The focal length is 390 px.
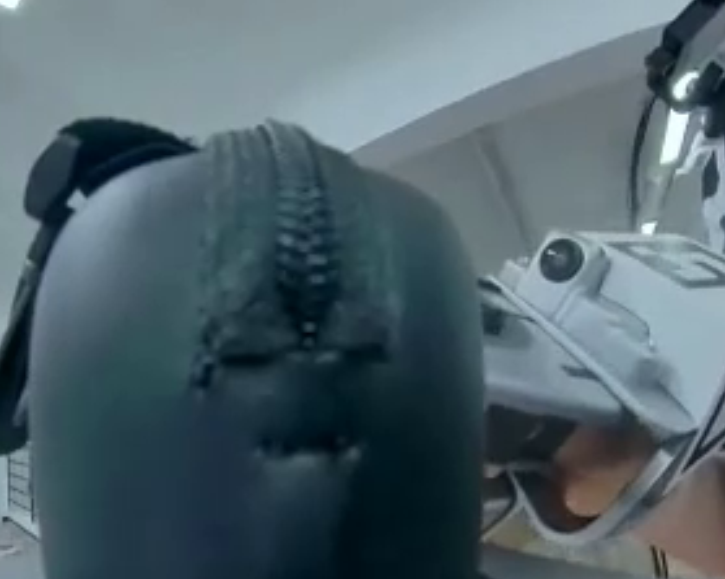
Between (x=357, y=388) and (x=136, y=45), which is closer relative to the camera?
(x=357, y=388)

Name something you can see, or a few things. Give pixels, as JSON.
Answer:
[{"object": "glasses case", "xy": [250, 543]}]

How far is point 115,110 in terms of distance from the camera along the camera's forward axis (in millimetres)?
2715

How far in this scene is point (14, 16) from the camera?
170.5 centimetres

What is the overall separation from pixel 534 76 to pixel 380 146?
660 millimetres

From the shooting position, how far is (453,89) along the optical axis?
1.522 metres

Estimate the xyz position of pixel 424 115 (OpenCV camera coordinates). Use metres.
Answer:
(0.261, -0.690, 1.555)

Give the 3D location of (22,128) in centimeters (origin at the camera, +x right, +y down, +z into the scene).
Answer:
(-282.1, -153.8, 251.2)

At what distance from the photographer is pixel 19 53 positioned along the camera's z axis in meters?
1.952

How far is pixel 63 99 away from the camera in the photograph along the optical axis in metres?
2.452

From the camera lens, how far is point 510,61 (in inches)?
55.93

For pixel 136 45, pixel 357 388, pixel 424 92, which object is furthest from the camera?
pixel 136 45

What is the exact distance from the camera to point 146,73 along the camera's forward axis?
8.246ft

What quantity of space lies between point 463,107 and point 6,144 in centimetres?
374.6

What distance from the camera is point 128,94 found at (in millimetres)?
2618

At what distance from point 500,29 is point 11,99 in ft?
11.195

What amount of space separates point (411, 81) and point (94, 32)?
2.206 m

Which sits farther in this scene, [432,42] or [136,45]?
[136,45]
